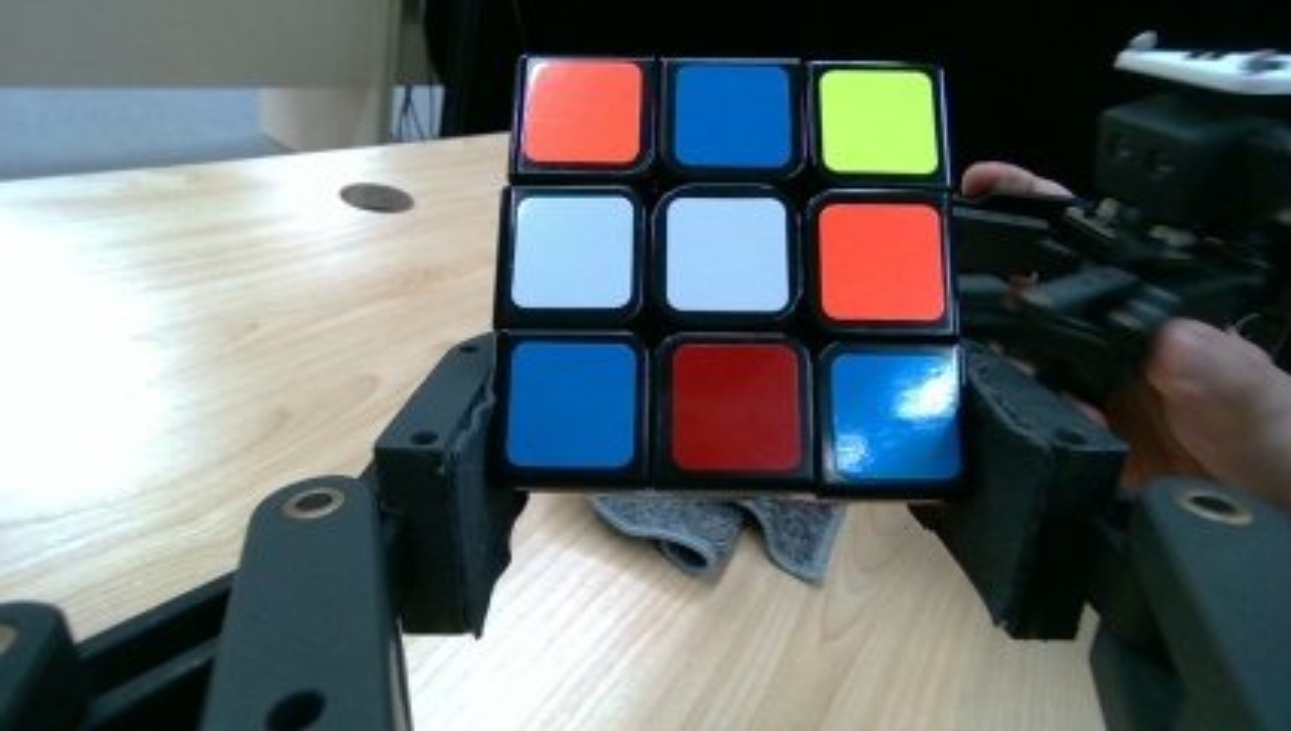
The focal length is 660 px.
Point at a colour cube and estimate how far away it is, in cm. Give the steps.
Location: (729, 315)
Endpoints: (498, 271), (951, 281)
Span in the image = √((951 - 498)² + (281 - 271)²) = 453 px
Actual span ≈ 6.1 cm
Distance = focal length · actual span / span in the image = 660 · 6.1 / 453 = 8.9 cm
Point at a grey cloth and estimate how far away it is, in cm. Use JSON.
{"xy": [692, 525], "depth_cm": 26.5}
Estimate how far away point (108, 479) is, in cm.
22.4
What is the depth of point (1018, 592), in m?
0.074
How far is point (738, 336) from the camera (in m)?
0.087
